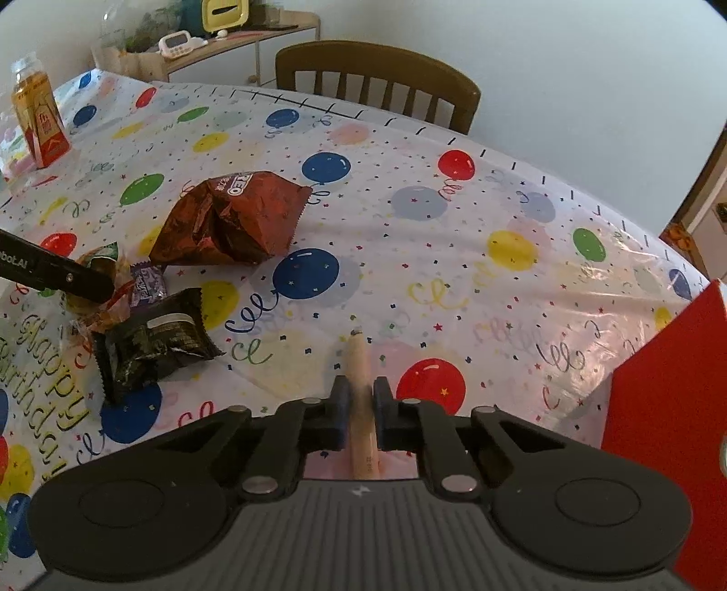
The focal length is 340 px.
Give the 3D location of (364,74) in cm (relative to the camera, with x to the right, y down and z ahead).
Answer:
(0.9, -48.2, 60.0)

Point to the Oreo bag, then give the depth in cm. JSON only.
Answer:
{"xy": [231, 218], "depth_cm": 17.8}

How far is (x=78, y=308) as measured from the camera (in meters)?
0.16

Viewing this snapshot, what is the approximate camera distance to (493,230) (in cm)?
26.1

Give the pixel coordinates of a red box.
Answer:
(658, 409)

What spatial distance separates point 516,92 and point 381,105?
440 millimetres

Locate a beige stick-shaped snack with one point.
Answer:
(358, 377)

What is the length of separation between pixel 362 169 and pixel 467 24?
792 millimetres

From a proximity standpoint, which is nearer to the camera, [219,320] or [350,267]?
[219,320]

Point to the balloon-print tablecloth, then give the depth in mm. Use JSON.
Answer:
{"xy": [454, 254], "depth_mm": 239}

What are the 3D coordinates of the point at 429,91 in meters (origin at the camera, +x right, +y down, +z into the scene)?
(0.136, -0.412, 0.561)

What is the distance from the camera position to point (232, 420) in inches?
3.12

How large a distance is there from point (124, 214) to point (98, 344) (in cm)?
14.8

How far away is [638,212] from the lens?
799 millimetres

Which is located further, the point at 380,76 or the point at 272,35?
the point at 272,35

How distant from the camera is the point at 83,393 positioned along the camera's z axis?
15.0 centimetres

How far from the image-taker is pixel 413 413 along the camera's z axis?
3.71 inches

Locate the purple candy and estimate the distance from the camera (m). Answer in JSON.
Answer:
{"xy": [148, 282], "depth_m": 0.193}

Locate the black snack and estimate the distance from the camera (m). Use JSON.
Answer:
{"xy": [154, 336], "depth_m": 0.152}

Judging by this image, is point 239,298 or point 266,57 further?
point 266,57

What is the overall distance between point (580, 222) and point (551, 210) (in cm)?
3.6

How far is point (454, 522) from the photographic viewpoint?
0.04m

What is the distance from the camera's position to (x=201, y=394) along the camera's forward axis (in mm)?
163
